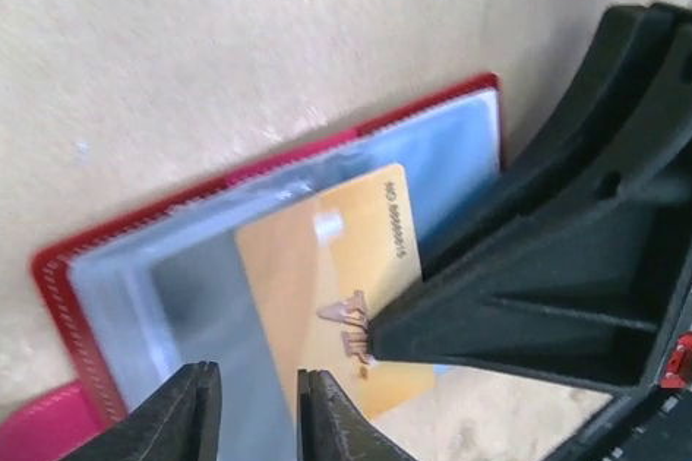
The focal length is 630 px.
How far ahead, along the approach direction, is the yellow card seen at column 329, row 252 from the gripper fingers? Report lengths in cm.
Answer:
That'd be 4.6 centimetres.
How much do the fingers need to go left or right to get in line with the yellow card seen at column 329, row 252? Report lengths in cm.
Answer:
I'd say 1.9 centimetres right.
